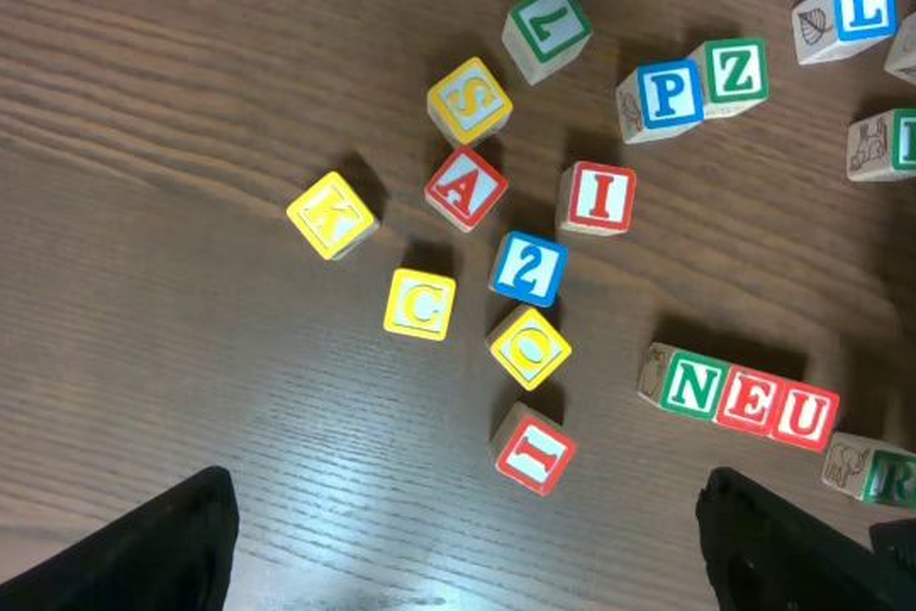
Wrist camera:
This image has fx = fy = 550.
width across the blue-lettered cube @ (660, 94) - 39 mm
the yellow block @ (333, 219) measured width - 30 mm
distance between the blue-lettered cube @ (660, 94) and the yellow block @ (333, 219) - 164 mm
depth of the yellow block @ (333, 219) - 253 mm
